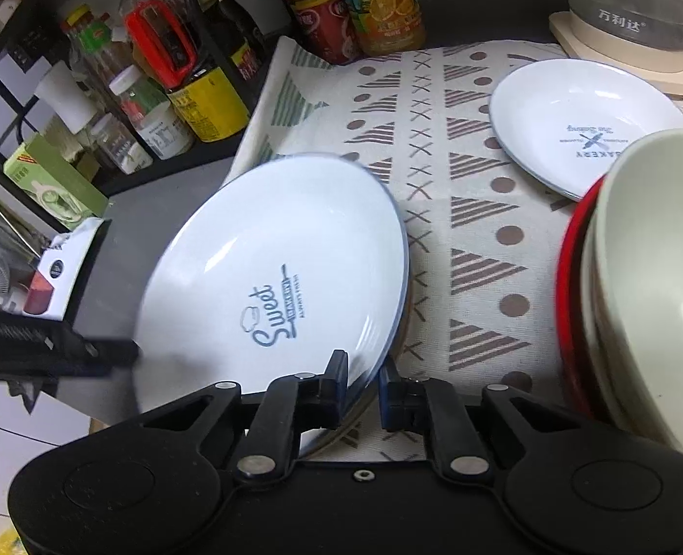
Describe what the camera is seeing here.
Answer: A black two-finger gripper is at the edge of a tilted white plate on a counter with a patterned cloth, with another plate and stacked bowls on the right and bottles and jars on a shelf at the upper left.
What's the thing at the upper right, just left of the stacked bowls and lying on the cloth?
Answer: It's a white plate with a blue bakery-style print on it.
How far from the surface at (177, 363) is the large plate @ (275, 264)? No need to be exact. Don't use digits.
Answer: nine centimetres
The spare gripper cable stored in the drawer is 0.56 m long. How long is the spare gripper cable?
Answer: The spare gripper cable is 0.56 m long.
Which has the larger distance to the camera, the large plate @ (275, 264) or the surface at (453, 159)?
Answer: the surface at (453, 159)
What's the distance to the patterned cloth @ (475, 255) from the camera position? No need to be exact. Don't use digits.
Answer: twenty-one centimetres
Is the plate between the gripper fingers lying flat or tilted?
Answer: It is tilted up at an angle.
